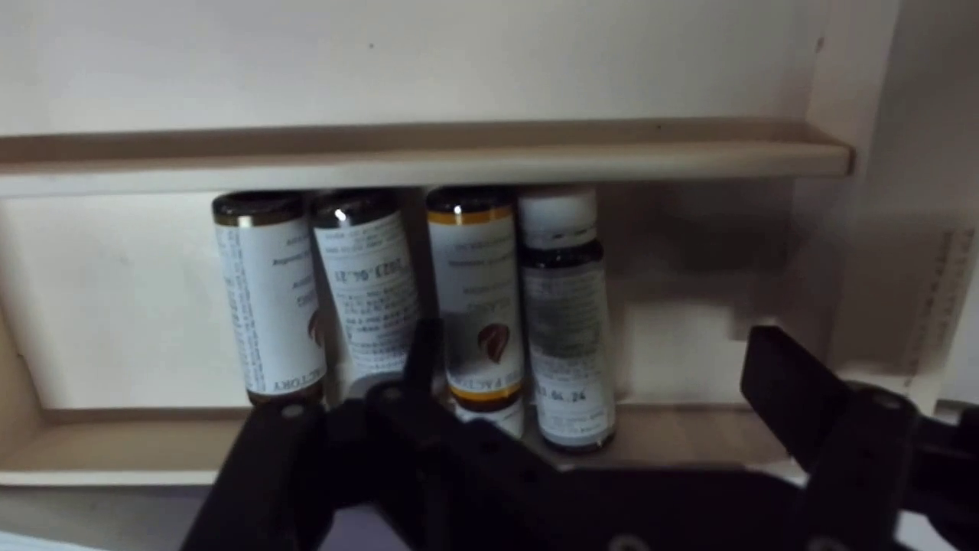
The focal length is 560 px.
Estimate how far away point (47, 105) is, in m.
0.154
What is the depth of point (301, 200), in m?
0.152
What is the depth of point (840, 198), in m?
0.143
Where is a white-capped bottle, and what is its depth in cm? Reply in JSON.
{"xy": [569, 330], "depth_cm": 15.4}
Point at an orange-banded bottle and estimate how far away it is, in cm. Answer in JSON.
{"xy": [476, 291], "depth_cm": 15.0}
